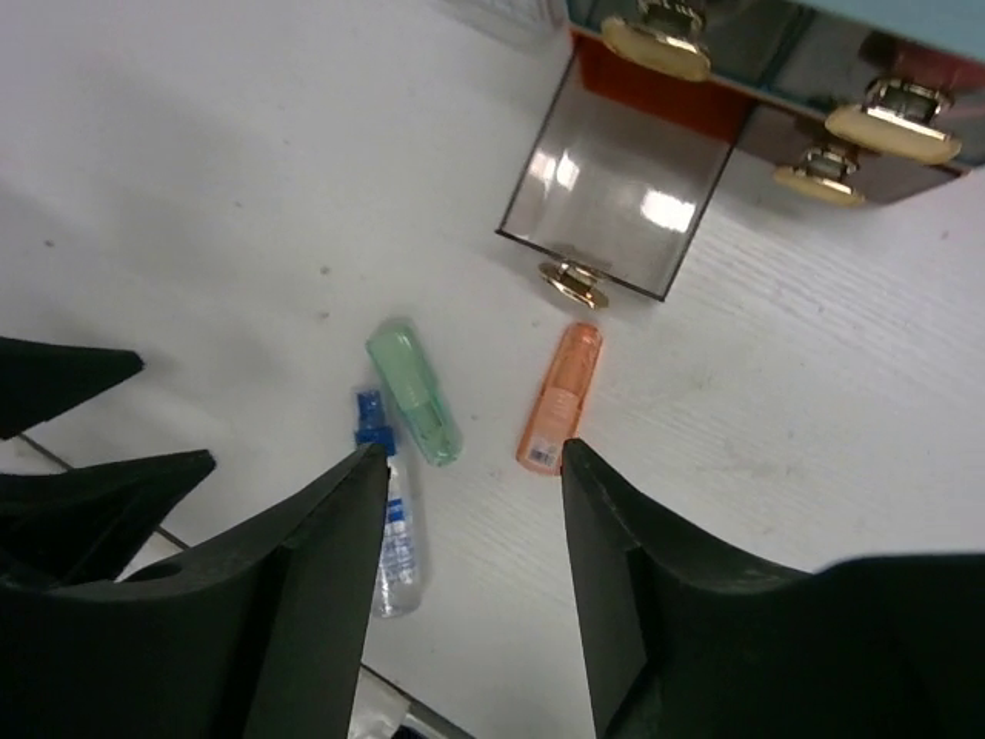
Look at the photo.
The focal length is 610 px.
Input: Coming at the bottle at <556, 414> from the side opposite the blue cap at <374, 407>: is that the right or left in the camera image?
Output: Right
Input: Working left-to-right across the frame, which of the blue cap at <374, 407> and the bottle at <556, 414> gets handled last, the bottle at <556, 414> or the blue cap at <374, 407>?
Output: The bottle
